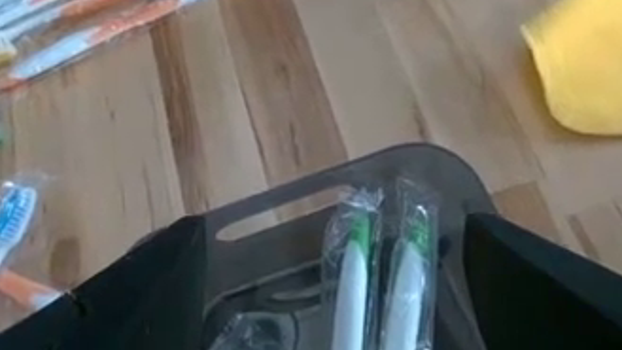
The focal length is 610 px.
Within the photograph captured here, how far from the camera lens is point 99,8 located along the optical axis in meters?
0.37

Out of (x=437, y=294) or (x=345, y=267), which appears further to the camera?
(x=437, y=294)

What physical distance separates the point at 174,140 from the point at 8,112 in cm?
10.5

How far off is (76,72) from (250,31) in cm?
10.6

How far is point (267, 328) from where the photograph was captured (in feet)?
0.91

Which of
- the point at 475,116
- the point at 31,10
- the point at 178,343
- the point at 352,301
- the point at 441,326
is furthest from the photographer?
the point at 31,10

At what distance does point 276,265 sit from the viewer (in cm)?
27.9

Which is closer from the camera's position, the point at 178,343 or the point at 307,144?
the point at 178,343

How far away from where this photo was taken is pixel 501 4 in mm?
343

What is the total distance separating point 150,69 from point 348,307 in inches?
7.67

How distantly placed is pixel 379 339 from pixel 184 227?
14.3 centimetres

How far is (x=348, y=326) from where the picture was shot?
0.742ft

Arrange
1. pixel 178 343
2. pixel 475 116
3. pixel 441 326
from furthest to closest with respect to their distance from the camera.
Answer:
pixel 475 116, pixel 441 326, pixel 178 343

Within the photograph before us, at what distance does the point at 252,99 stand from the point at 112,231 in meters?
0.10

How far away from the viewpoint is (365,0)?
0.35 meters

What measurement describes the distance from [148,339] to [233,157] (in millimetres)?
251

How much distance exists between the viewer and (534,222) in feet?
0.96

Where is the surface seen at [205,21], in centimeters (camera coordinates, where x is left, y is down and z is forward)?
(6.3, -9.2, 35.8)

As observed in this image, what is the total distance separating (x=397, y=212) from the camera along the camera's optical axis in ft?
0.75

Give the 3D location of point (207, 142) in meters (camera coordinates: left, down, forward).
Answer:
(0.056, -0.018, 0.326)

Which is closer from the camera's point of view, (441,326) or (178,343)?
(178,343)

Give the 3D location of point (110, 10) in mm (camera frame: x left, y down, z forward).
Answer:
(124, -102, 367)

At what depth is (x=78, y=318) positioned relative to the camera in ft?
0.22
